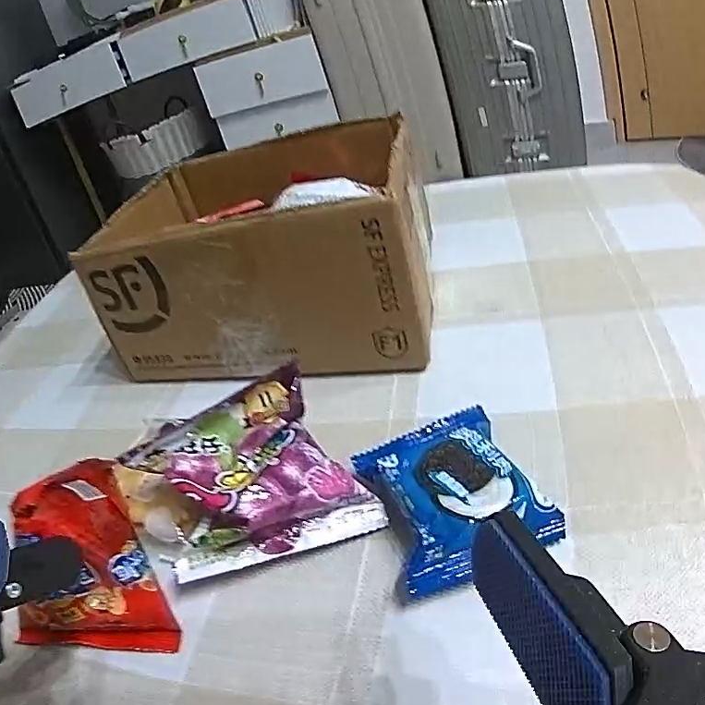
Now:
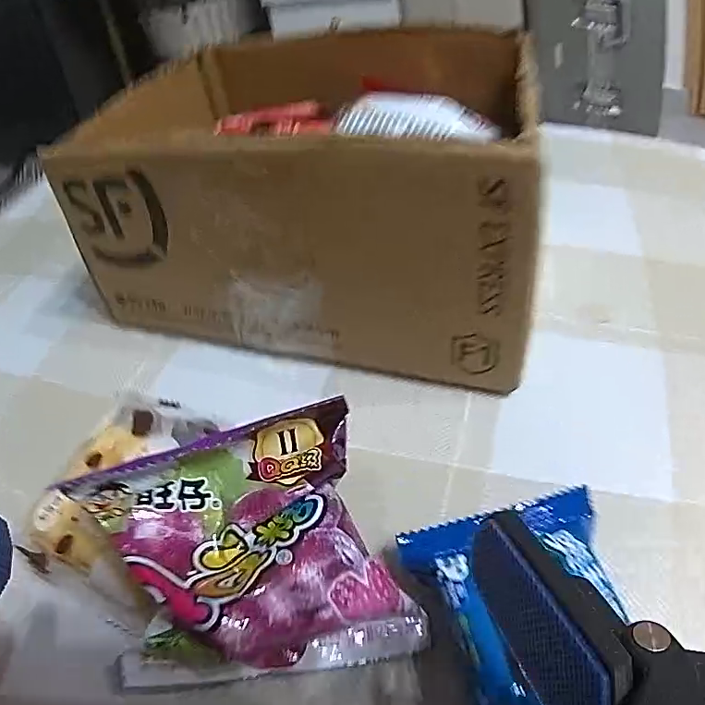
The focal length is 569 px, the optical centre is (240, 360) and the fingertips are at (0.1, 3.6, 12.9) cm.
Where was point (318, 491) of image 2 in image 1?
[289, 425]
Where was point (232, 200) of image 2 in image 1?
[210, 267]
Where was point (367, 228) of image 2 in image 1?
[299, 269]
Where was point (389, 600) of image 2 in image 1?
[347, 484]
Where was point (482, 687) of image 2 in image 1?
[418, 520]
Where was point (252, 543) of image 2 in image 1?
[253, 465]
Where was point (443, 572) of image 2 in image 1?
[382, 465]
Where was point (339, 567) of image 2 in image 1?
[309, 464]
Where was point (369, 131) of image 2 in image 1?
[292, 206]
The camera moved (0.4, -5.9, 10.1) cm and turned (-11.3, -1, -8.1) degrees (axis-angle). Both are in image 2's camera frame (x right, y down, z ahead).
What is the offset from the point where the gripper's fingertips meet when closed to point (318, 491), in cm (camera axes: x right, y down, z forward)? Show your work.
Same point in image 1: (289, 425)
Lens distortion: small
With the camera's turn undone = (289, 425) rotated by (11.3, 1, 8.1) degrees = (297, 320)
Parallax in y = 320 - 491 = -171 px
Pixels from centre = 320 - 360 = -40 px
Depth = (focal length * move down - pixels from centre * move ahead) / parallax = (569 * (-5.9) - (-40) * 10.1) / (-171) = (-3357.1 - (-404)) / (-171) = -2953.1 / (-171) = 17.3 cm
Right of the camera = (x - centre x) * depth / focal length = (318 - 240) * 17.3 / 569 = 2.4 cm
Down from the camera = (y - centre y) * depth / focal length = (491 - 360) * 17.3 / 569 = 4.0 cm
From the fingertips = (right, down, depth) - fingertips = (2.4, 4.0, 17.3) - (0.1, 3.6, 12.9) = (2.3, 0.4, 4.4) cm
Would closing now pinch that exact spot? no
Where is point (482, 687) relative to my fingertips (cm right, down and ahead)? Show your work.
Same point in image 1: (418, 520)
Lens distortion: too large to triangulate
Depth: about 13.0 cm
Right of the camera: about 6.8 cm
Down from the camera: about 9.2 cm
From the fingertips = (right, down, depth) - fingertips = (6.8, 9.2, 13.0) - (0.1, 3.6, 12.9) = (6.7, 5.6, 0.1) cm
Would closing now pinch that exact spot? no
